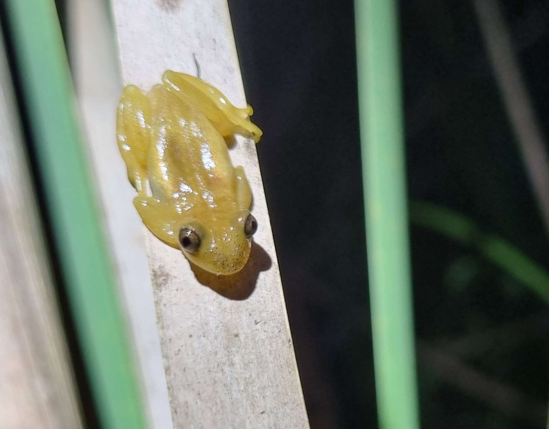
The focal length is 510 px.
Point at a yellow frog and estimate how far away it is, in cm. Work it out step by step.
Location: (189, 168)
Endpoints: (163, 77), (225, 274)
Apparent size = √((225 − 163)² + (274 − 77)²) = 207 px
True size ≈ 2.4 cm
Depth = focal length × true size ÷ apparent size = 510 × 2.4 ÷ 207 = 5.9 cm
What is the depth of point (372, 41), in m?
0.056
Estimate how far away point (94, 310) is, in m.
0.047
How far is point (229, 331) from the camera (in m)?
0.052
